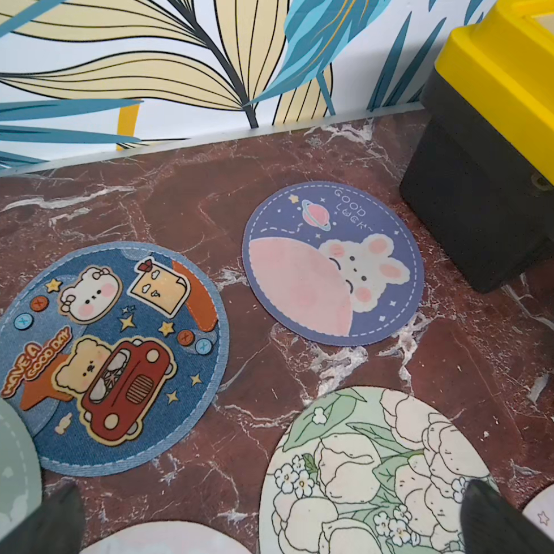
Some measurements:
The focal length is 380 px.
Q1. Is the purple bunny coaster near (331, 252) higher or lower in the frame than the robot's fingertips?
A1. Higher

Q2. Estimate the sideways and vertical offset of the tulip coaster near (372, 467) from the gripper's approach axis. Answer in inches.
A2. Right by 2.9 in / down by 6.0 in

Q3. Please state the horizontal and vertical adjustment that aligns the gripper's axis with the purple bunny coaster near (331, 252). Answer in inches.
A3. Right by 2.3 in / down by 2.2 in

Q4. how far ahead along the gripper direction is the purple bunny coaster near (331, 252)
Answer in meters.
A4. Around 0.280 m

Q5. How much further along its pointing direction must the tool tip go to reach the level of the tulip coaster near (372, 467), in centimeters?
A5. Around 12.8 cm

